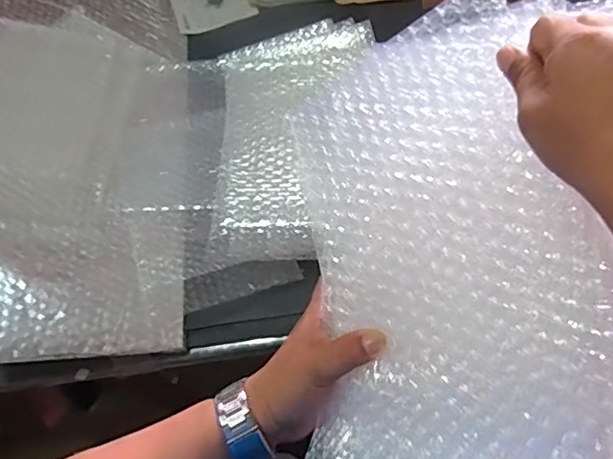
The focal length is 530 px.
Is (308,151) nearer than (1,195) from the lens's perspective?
Yes

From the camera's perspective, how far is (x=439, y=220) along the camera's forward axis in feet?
1.067

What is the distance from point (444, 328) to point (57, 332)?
19.37 inches

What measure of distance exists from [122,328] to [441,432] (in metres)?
0.460

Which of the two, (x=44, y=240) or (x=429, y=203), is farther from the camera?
(x=44, y=240)

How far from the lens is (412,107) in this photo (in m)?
0.336

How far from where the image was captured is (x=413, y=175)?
1.118ft

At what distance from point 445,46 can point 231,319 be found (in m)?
0.465

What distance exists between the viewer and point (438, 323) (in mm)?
326

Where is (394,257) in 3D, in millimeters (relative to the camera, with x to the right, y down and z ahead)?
(58, 17, 346)

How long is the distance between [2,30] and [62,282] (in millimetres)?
391

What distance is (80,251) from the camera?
0.699m

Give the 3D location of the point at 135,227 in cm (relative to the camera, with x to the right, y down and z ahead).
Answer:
(-21.6, -0.5, 71.6)

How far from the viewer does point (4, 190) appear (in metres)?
0.677

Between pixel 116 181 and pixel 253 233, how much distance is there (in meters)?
0.220

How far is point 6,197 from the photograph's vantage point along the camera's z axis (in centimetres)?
67.8

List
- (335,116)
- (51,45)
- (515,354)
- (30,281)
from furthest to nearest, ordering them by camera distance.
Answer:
(51,45) > (30,281) > (335,116) > (515,354)

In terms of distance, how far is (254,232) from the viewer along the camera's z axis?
66.2cm

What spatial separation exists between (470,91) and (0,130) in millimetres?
642

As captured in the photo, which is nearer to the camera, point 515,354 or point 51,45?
point 515,354

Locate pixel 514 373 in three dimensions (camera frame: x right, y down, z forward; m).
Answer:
(0.115, 0.079, 0.290)

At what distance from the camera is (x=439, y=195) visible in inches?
12.93

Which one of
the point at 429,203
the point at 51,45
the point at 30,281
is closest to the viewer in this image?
the point at 429,203
